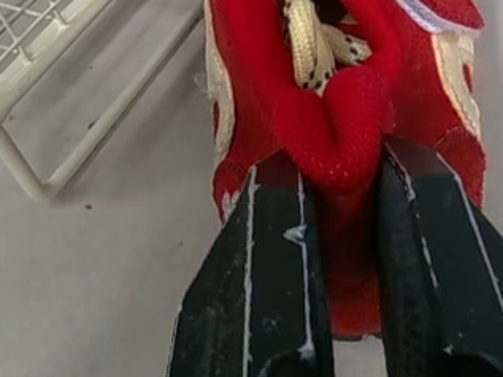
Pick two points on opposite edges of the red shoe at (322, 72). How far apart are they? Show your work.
Physical size ≈ 5.1 cm
Opposite edges: (208, 75), (470, 69)
Size in the image = √((470 - 208)² + (75 - 69)²) = 262 px
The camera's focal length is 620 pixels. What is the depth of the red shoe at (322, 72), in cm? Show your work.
Distance = focal length × physical size / size in the image = 620 × 5.1 / 262 = 12.1 cm
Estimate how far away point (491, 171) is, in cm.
14.7
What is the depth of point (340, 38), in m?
0.115
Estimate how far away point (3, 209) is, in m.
0.158
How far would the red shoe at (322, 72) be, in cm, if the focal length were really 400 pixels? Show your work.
Distance = focal length × physical size / size in the image = 400 × 5.1 / 262 = 7.8 cm
